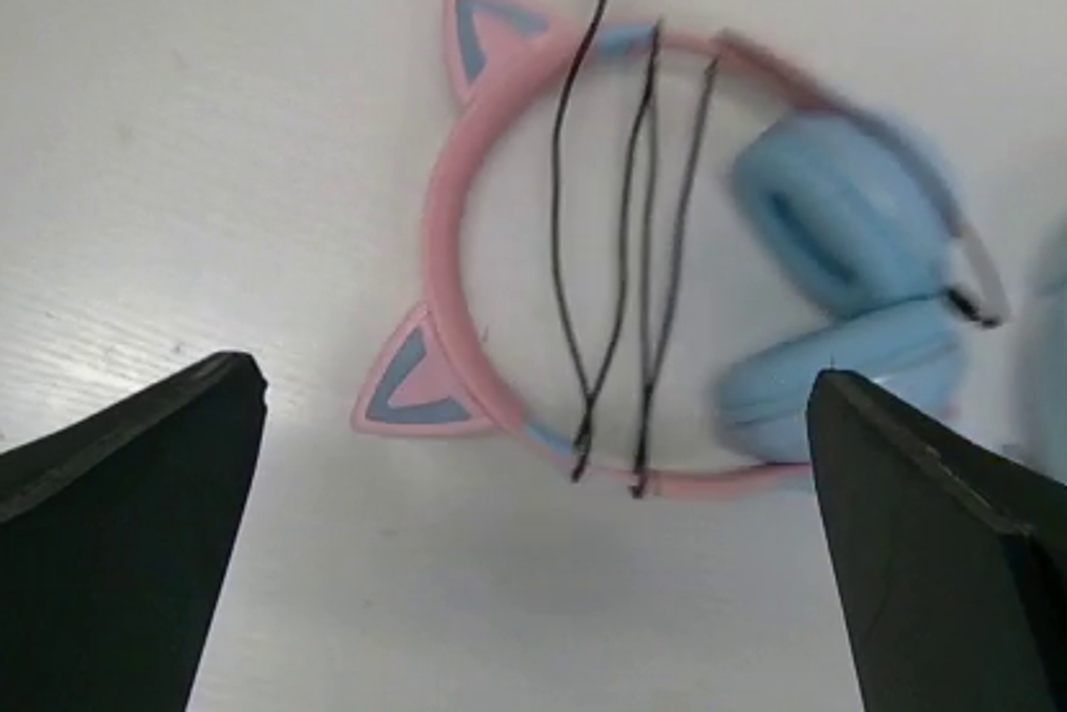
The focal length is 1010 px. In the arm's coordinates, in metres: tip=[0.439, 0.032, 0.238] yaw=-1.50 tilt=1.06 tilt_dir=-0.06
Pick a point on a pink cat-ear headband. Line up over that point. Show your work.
Pink cat-ear headband: pixel (435, 386)
Spot straight below the gripper: (416, 413)
Offset right in the image ≈ 0.007 m
Offset up in the image ≈ 0.010 m
Image right, in the arm's axes = (cos(yaw), sin(yaw)) = (cos(-1.50), sin(-1.50)) = (0.071, -0.997)
Image up, in the arm's axes = (-sin(yaw), cos(yaw)) = (0.997, 0.071)
Move = offset right · image right + offset up · image up = 0.007 · (0.071, -0.997) + 0.010 · (0.997, 0.071) = (0.010, -0.006) m
New position = tip + move = (0.439, 0.032) + (0.010, -0.006) = (0.449, 0.026) m
Distance to move = √(0.010² + (-0.006)²) = 0.012 m
Lined up before moving (within 0.02 m)? 0.012 < 0.02, so yes
